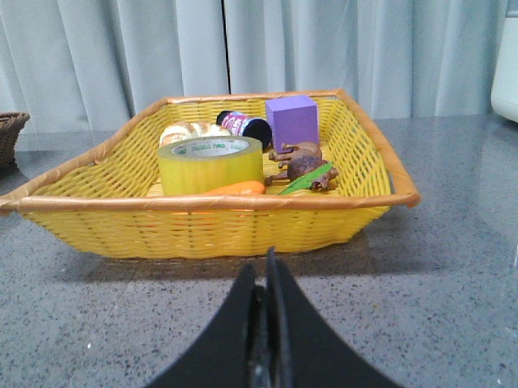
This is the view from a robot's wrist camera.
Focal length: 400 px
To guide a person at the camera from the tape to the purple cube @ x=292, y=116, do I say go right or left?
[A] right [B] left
A
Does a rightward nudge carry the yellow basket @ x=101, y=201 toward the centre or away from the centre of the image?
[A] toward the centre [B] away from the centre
A
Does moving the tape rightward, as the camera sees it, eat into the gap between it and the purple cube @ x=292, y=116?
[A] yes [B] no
A
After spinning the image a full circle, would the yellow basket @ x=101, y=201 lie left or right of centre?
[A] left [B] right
A
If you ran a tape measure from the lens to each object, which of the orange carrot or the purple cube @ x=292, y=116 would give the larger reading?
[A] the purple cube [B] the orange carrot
A
